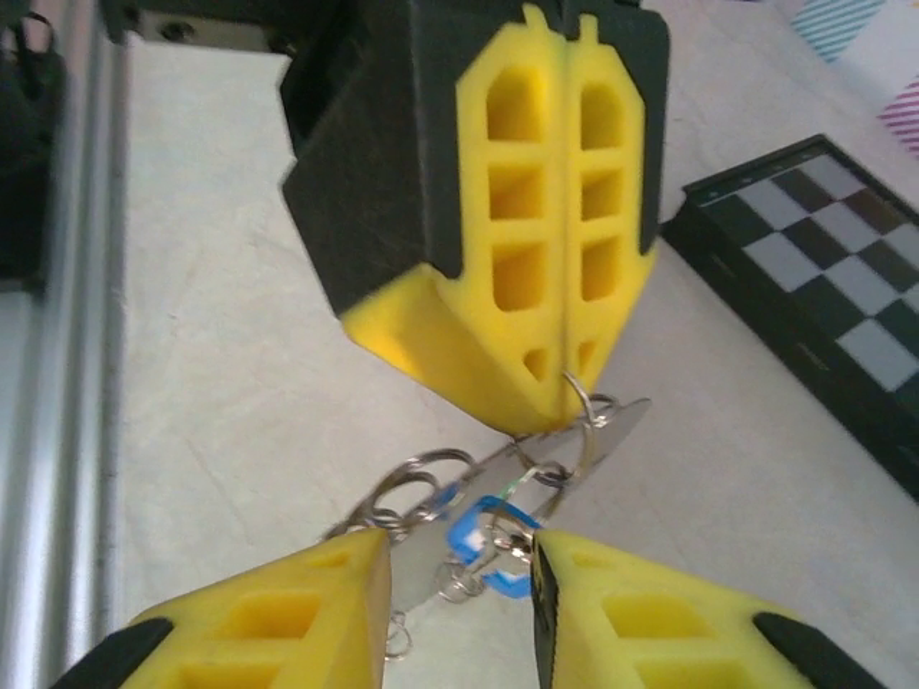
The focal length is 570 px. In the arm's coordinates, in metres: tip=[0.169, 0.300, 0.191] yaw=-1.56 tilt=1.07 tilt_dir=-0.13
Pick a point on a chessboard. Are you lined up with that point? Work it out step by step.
Chessboard: at (796, 236)
Where the gripper would land, going straight down: (363, 661)
Offset right in the picture ~ 0.271 m
Offset up in the picture ~ 0.253 m
Picture right, in the arm's axes = (cos(yaw), sin(yaw)) = (cos(-1.56), sin(-1.56)) = (0.011, -1.000)
Picture up, in the arm's axes = (-sin(yaw), cos(yaw)) = (1.000, 0.011)
Move = offset right * picture right + offset up * picture up = 0.271 * (0.011, -1.000) + 0.253 * (1.000, 0.011) = (0.256, -0.268) m
New position = tip + move = (0.169, 0.300) + (0.256, -0.268) = (0.425, 0.032) m
Length of the move = sqrt(0.256**2 + (-0.268)**2) = 0.371 m
Lined up (within 0.02 m)? 0.371 >= 0.02, so no
